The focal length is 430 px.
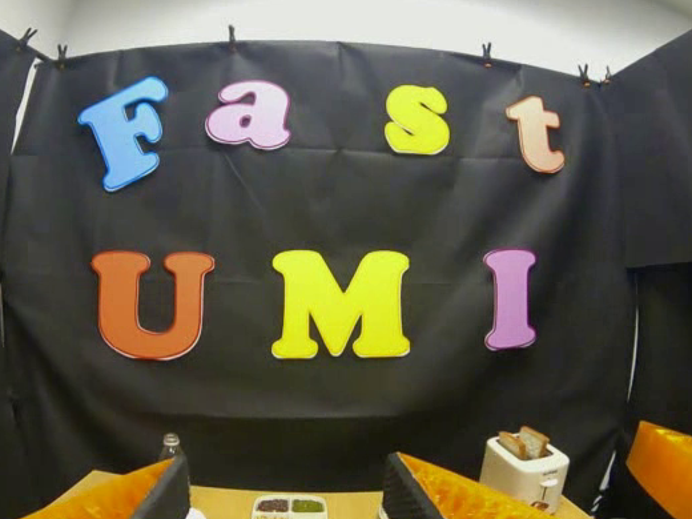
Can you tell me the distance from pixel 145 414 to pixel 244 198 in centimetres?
64.2

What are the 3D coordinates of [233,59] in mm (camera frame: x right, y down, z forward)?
(-302, -649, 1050)

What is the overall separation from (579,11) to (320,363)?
1705mm

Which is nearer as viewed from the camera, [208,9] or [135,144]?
[135,144]

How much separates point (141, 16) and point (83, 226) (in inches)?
32.73

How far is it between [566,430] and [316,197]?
0.951m

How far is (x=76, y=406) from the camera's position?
82.0 centimetres

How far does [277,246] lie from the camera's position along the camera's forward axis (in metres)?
1.001

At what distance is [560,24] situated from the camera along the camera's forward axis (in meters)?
1.180

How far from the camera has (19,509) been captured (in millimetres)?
655

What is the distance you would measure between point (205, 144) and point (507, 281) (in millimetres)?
864

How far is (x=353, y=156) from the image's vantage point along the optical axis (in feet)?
3.438

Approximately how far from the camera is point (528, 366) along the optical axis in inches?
39.20

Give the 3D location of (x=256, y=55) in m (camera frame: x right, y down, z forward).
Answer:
(-0.239, -0.665, 1.065)

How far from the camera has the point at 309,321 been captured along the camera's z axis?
989 mm

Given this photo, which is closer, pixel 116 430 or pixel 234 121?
pixel 116 430

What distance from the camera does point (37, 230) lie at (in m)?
0.863

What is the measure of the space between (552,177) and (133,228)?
1109 millimetres

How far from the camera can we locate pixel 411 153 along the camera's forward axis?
3.488 ft

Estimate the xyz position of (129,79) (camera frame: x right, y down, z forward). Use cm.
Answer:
(-58.7, -58.4, 97.8)
